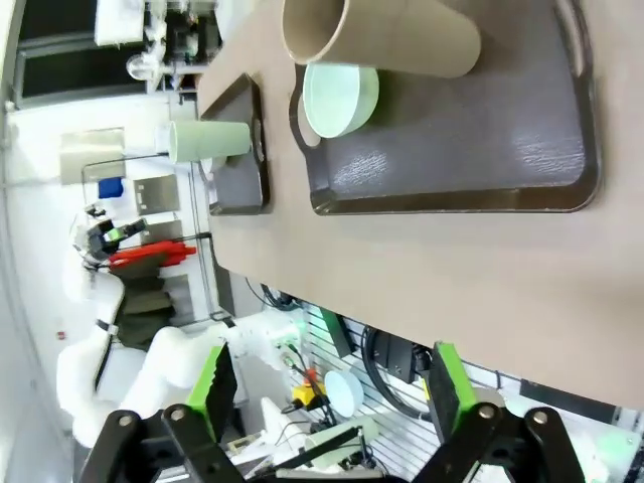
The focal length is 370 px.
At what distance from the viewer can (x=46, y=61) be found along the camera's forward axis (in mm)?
2939

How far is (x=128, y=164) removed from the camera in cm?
361.5

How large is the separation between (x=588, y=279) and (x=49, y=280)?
4.600 meters

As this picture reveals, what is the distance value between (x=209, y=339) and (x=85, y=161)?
11.894 feet

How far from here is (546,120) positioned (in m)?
0.242

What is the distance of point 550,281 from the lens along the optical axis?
0.881 ft

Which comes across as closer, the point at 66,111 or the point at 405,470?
the point at 405,470

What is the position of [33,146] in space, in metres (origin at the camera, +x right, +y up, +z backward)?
(-3.300, 1.170, -3.043)

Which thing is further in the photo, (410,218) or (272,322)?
(272,322)

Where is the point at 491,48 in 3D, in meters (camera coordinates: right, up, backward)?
(0.145, 0.177, -0.264)

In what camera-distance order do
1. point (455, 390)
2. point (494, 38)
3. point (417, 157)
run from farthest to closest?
point (417, 157) → point (494, 38) → point (455, 390)

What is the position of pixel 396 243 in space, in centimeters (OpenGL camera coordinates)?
(8.3, 0.9, -42.5)

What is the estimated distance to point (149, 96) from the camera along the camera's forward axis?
3.660 m

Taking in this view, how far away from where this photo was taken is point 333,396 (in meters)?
0.820

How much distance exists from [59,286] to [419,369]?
14.032ft

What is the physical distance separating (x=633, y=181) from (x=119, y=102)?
4508 millimetres

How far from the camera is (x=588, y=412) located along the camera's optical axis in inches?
13.72

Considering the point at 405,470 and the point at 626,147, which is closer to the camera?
the point at 626,147

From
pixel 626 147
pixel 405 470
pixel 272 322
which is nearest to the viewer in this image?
pixel 626 147

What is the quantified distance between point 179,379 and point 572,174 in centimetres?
90.4

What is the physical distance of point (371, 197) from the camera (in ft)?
1.442

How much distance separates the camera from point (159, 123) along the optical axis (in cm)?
376.9

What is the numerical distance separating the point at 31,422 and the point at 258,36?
13.274 ft
